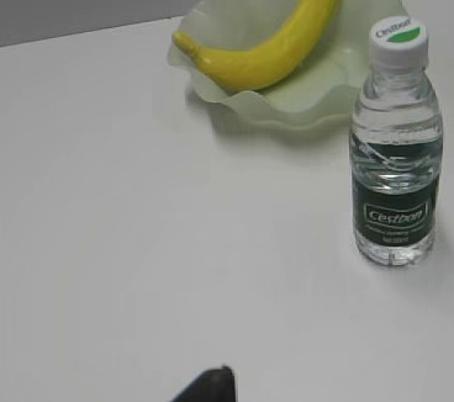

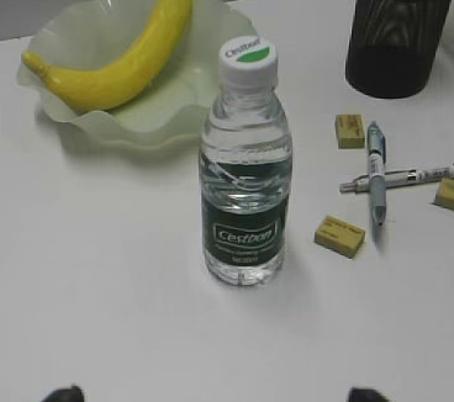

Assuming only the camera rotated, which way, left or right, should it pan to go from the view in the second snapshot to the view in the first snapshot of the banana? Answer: left
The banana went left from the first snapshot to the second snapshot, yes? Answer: yes
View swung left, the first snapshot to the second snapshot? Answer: no
